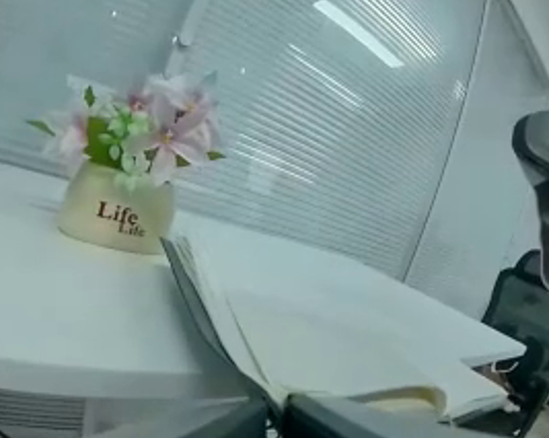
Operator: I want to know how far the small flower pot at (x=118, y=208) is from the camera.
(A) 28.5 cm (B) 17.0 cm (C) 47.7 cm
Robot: A
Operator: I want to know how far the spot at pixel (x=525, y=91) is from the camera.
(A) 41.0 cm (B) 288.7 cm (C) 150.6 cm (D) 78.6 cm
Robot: C
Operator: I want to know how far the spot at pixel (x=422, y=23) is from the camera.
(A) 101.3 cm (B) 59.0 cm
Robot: A
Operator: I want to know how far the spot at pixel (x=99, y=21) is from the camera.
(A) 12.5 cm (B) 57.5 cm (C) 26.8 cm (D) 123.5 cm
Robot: B
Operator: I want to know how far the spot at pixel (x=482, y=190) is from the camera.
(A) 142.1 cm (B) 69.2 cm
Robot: A
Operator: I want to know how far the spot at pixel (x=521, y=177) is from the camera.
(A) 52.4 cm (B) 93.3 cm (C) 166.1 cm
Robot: C
